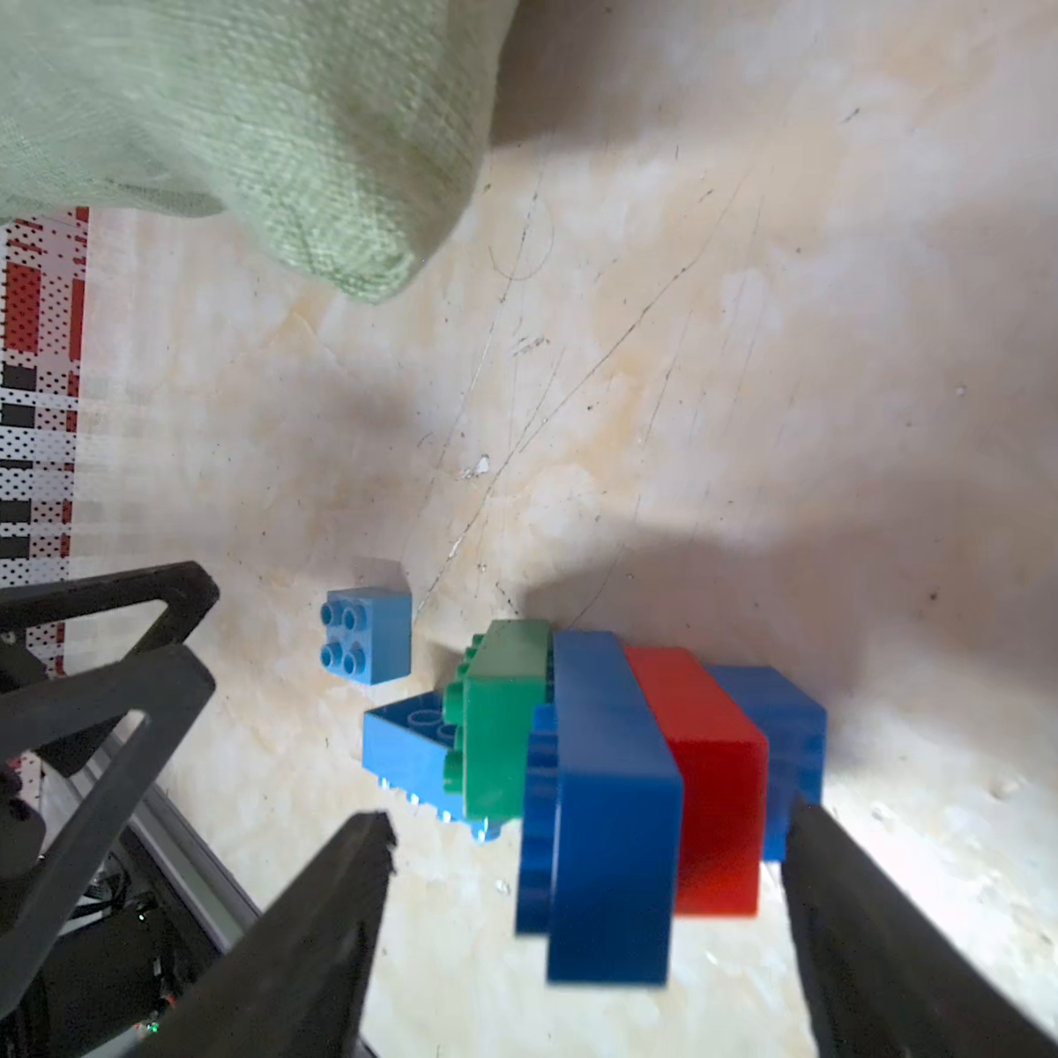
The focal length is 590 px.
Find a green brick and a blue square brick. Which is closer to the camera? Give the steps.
Green brick: pixel (499, 689), depth ≈ 13.6 cm
Blue square brick: pixel (364, 614), depth ≈ 23.2 cm
Depths: 13.6 < 23.2
Closer: green brick
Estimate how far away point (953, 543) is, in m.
0.13
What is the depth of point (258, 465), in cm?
32.3
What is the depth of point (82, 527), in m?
0.52
